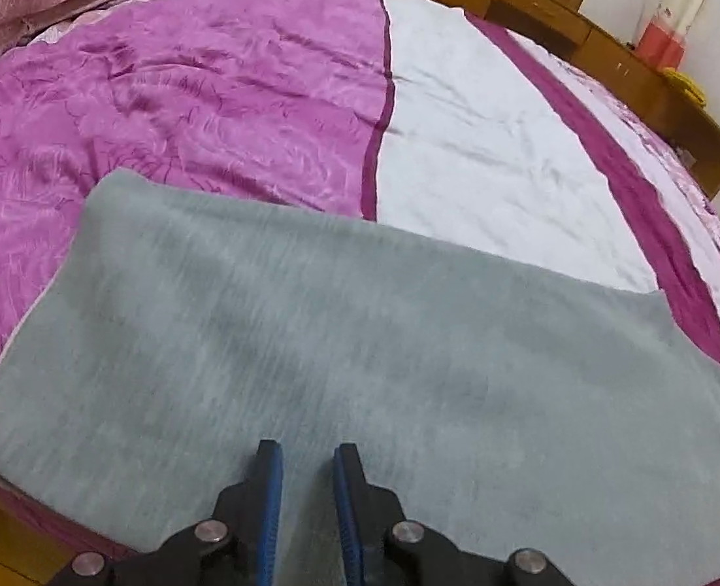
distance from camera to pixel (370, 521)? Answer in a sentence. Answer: Its depth is about 7.9 centimeters.
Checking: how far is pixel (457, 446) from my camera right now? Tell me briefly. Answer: Close to 13.7 centimeters.
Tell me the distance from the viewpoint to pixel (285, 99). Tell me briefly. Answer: Estimated at 28.6 centimeters.
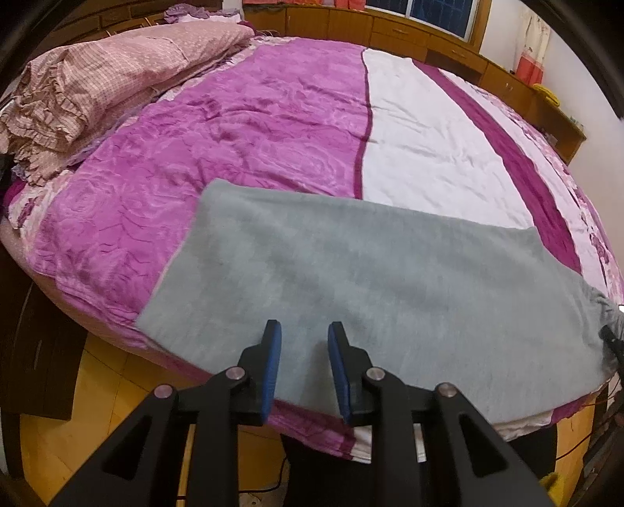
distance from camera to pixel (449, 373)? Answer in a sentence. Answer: Its depth is about 12.4 centimeters.
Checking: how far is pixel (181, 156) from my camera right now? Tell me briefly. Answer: Close to 23.0 centimeters.
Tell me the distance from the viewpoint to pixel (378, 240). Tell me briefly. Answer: Estimated at 17.5 centimeters.
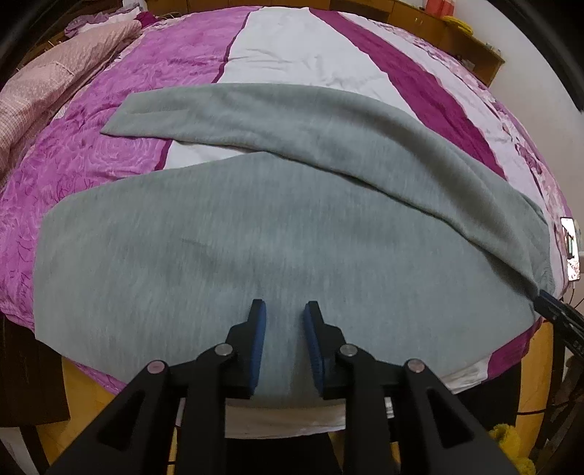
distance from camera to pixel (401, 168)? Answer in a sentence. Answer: Its depth is about 16.8 centimeters.
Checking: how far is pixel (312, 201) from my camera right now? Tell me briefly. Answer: Close to 15.7 centimeters.
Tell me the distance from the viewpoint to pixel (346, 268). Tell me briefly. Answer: Estimated at 13.9 centimeters.
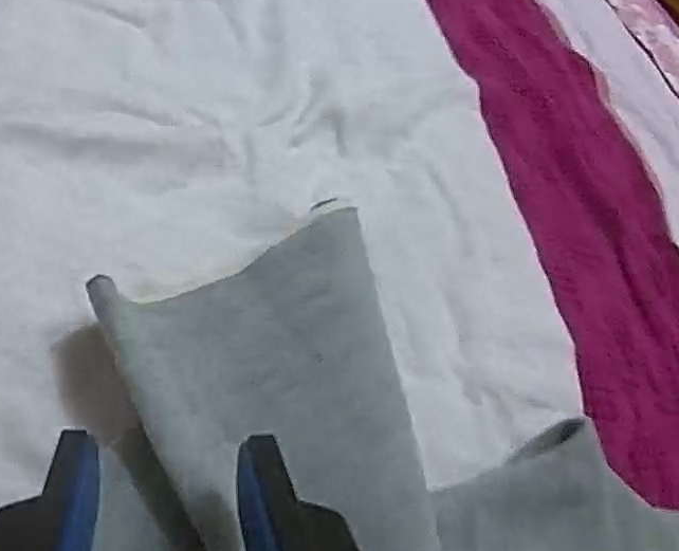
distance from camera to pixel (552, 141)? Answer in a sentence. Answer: Its depth is about 37.7 centimeters.
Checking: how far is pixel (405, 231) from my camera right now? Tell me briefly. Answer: Close to 25.6 centimeters.
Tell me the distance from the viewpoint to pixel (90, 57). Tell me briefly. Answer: Estimated at 22.8 centimeters.
